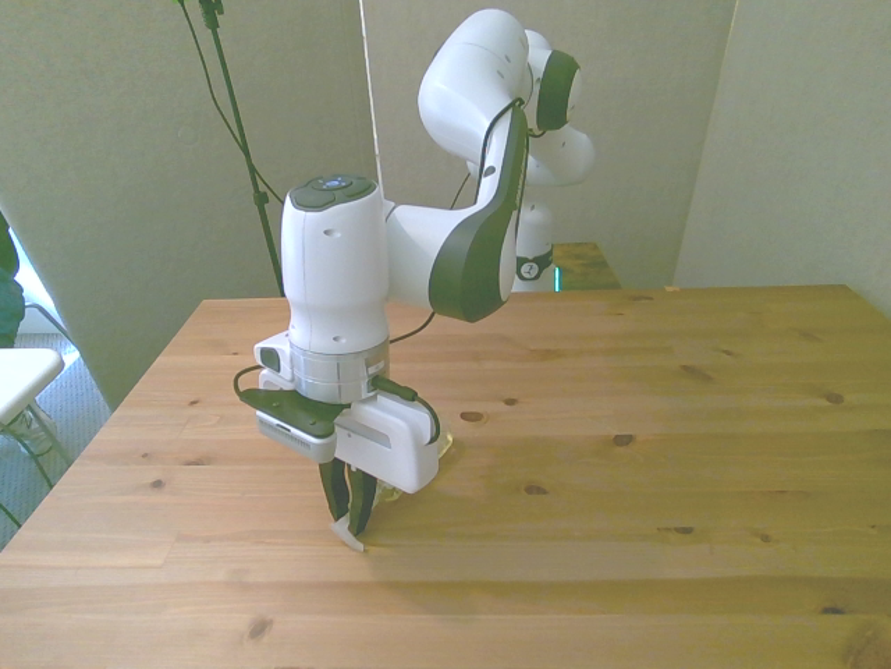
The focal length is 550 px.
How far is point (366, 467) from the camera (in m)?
0.50
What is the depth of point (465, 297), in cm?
46.6
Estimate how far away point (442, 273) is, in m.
0.47
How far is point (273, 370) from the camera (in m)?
0.51
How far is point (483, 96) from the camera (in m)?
0.56
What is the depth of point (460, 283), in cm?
45.8
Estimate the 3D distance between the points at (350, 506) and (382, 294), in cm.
23.0
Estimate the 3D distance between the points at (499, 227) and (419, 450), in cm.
20.3
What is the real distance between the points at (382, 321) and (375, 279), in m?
0.05
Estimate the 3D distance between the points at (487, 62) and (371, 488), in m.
0.47
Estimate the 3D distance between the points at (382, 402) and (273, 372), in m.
0.12
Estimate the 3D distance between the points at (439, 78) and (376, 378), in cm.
33.4
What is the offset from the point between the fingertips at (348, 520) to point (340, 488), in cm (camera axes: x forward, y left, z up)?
-1.0, 0.7, 3.7
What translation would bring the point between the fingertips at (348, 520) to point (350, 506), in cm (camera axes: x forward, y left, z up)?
-3.1, -0.7, 2.4
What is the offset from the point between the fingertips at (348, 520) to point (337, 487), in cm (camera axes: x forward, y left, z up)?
-1.5, 0.9, 3.9
